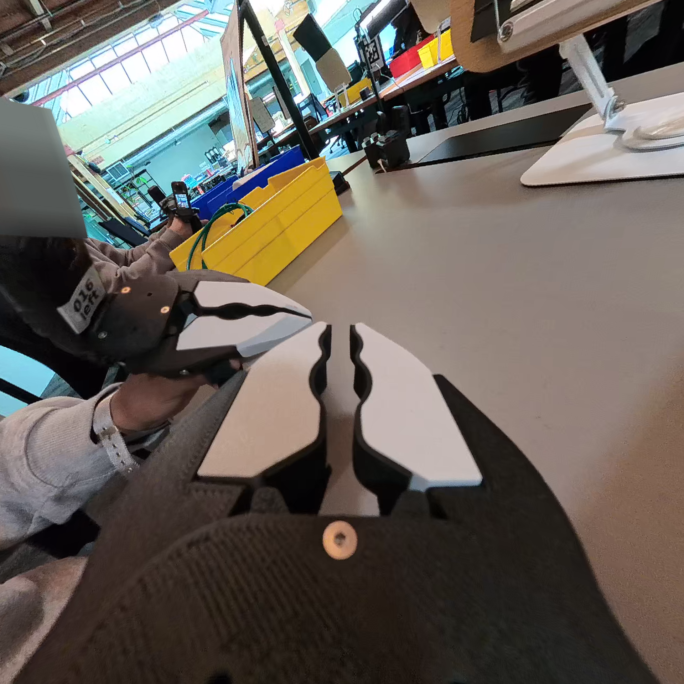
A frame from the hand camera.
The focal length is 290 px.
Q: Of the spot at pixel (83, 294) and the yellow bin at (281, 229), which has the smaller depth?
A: spot at pixel (83, 294)
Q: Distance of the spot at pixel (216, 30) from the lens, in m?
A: 4.83
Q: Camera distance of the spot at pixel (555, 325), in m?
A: 0.20
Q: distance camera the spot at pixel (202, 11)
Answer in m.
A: 4.74
